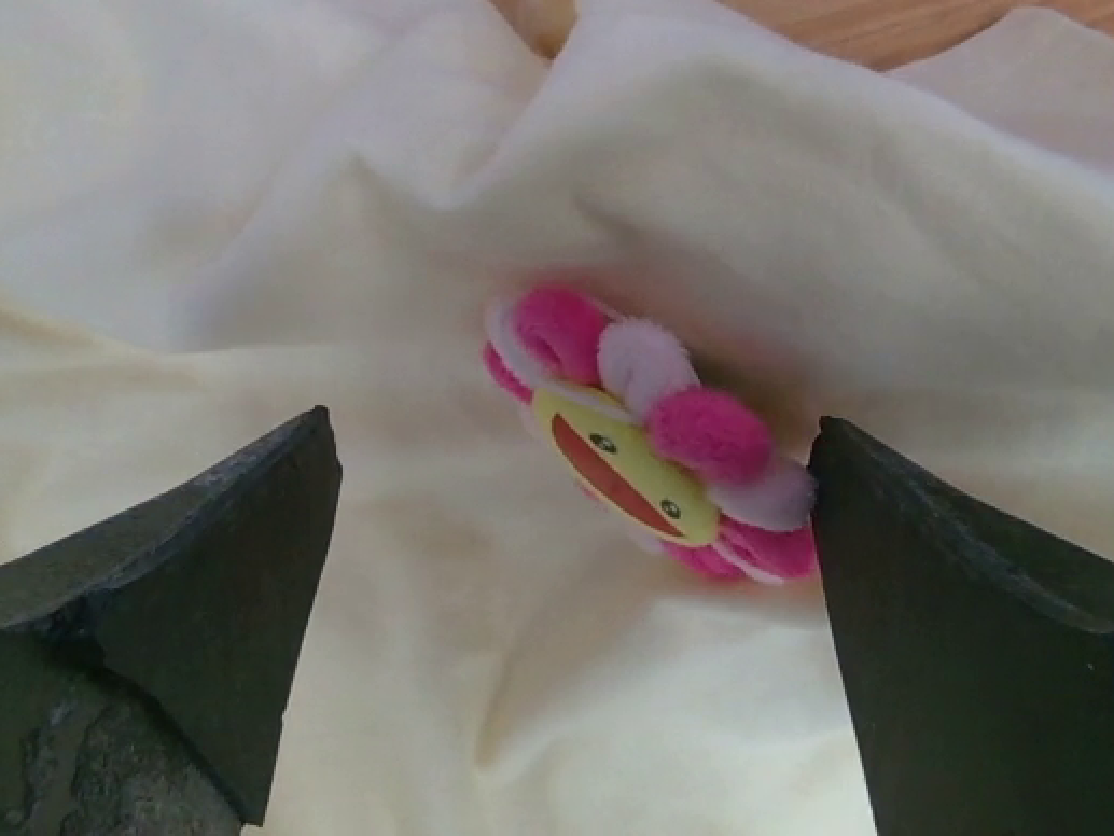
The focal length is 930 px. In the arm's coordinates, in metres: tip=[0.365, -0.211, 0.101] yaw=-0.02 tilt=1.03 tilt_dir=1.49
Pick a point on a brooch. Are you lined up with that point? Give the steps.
Brooch: pixel (645, 457)
Where the gripper would land if it went straight down: (571, 436)
Gap right in the image ~ 0.011 m
Gap up in the image ~ -0.003 m
Image right, in the arm's axes = (cos(yaw), sin(yaw)) = (cos(-0.02), sin(-0.02)) = (1.000, -0.020)
Image up, in the arm's axes = (-sin(yaw), cos(yaw)) = (0.020, 1.000)
Move = gap right * image right + gap up * image up = 0.011 * (1.000, -0.020) + (-0.003) * (0.020, 1.000) = (0.011, -0.003) m
Goal = tip + move = (0.365, -0.211) + (0.011, -0.003) = (0.376, -0.214) m
Distance to move = sqrt(0.011**2 + (-0.003)**2) = 0.011 m
Lined up (within 0.02 m)? 0.011 < 0.02, so yes
